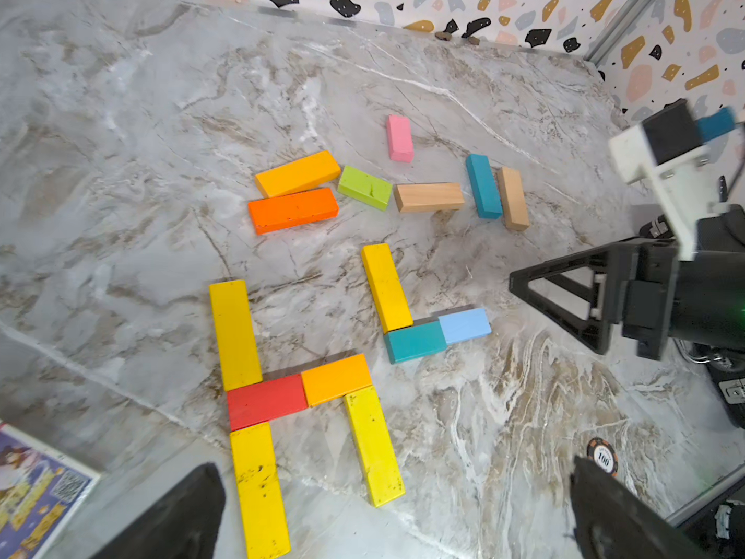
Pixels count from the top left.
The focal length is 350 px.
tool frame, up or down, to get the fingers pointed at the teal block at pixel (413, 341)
Down
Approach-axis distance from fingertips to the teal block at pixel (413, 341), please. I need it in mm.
228mm
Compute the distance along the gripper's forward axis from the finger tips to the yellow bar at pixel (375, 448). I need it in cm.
14.9cm
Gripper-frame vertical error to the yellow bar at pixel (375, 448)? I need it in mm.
Down by 172mm
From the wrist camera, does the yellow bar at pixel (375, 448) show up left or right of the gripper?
Left
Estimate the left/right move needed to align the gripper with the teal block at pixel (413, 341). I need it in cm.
Right by 1.9cm
